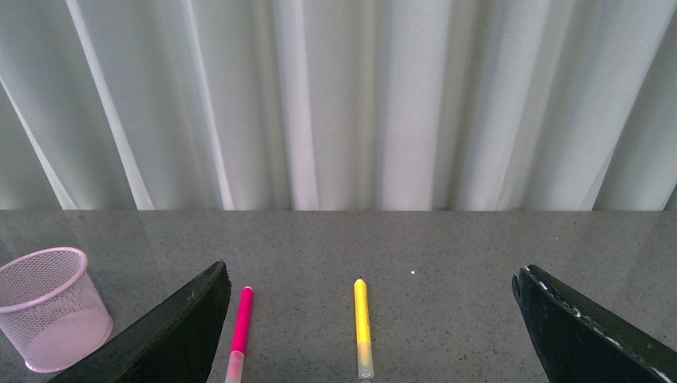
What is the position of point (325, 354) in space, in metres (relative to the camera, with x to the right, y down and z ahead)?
(-0.013, 0.172, 0.407)

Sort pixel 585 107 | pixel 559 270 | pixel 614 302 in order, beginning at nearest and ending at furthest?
pixel 614 302, pixel 559 270, pixel 585 107

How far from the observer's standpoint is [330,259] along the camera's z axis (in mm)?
561

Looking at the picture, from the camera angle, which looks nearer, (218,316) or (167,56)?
(218,316)

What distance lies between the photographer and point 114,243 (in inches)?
24.27

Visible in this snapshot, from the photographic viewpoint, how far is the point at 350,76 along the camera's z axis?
1.945 ft

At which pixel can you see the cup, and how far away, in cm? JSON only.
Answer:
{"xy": [51, 312], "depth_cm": 36.1}

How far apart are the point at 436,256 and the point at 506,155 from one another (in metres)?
0.210

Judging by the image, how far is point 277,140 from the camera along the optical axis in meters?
0.671

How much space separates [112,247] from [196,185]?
0.190 metres

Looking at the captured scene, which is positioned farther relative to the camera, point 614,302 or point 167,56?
point 167,56

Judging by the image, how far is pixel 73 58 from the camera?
1.972 feet

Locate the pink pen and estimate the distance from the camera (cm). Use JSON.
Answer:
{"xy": [241, 320], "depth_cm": 44.1}

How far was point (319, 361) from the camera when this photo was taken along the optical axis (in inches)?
15.75

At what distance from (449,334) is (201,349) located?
39.8cm

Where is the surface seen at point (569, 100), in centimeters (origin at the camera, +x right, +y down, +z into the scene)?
(36.9, -14.8, 59.5)

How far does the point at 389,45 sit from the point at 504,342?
1.376 feet

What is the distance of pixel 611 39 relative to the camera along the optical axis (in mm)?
525

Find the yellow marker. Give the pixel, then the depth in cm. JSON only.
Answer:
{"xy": [362, 320], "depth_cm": 43.7}

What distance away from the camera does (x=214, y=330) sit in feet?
0.299
